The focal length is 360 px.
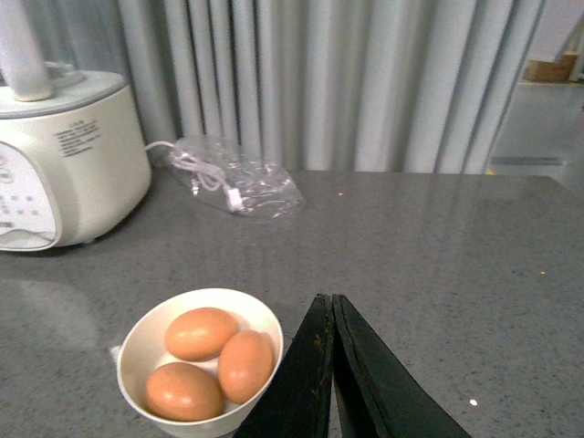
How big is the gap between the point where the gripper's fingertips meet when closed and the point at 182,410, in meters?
0.190

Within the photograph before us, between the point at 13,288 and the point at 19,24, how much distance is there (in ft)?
0.884

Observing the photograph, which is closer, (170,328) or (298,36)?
(170,328)

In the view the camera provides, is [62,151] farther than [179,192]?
No

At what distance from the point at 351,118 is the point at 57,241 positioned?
0.487 meters

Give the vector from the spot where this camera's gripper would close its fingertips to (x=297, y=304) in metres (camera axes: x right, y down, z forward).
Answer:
(-0.003, 0.061, 0.276)

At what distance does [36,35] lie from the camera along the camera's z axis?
13.98 inches

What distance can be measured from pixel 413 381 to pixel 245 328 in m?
0.263

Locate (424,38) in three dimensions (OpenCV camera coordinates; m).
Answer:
(0.206, -0.288, 0.562)

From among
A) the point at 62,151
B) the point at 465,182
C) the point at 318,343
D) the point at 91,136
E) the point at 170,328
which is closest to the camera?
the point at 318,343

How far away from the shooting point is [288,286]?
400mm

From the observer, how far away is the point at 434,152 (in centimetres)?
65.0

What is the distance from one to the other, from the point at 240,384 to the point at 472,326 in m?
0.232

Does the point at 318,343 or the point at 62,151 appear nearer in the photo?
the point at 318,343

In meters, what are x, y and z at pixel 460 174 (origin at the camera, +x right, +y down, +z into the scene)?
(0.301, -0.087, 0.649)

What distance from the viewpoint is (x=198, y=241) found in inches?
18.69

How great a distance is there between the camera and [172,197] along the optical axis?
580mm

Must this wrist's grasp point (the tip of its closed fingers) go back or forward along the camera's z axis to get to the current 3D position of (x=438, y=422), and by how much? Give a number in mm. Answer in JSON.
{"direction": "back", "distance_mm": 42}

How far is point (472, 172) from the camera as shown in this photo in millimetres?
664

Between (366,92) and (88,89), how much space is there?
1.340ft

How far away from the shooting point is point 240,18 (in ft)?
1.712

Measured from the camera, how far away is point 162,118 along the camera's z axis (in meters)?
0.644

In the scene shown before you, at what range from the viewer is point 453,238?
47.9cm

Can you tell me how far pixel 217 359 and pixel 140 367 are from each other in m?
0.059

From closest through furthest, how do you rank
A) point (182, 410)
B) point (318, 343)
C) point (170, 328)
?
1. point (318, 343)
2. point (182, 410)
3. point (170, 328)

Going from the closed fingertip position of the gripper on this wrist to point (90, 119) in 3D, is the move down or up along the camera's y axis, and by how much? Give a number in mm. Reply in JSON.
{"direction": "up", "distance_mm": 138}

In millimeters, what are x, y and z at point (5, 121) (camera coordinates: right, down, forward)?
(-274, -97, 344)
